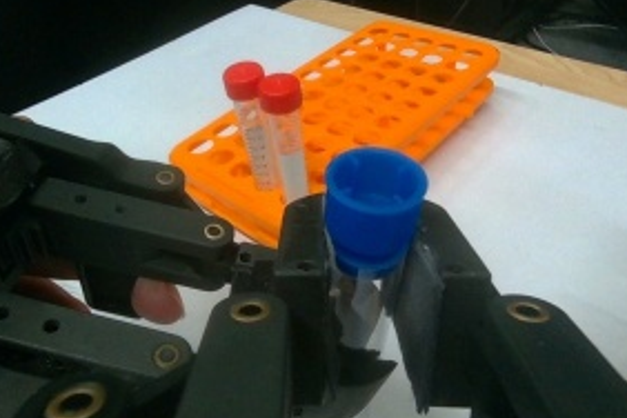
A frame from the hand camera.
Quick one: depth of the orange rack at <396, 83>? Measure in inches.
approx. 14.2 inches
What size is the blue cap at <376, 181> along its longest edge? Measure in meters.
approx. 0.019 meters
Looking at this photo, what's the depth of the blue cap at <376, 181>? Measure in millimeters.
approx. 74 millimeters
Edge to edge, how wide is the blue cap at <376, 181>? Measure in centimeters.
approx. 1.3 centimeters
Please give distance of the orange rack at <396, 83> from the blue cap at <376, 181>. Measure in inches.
approx. 12.0 inches
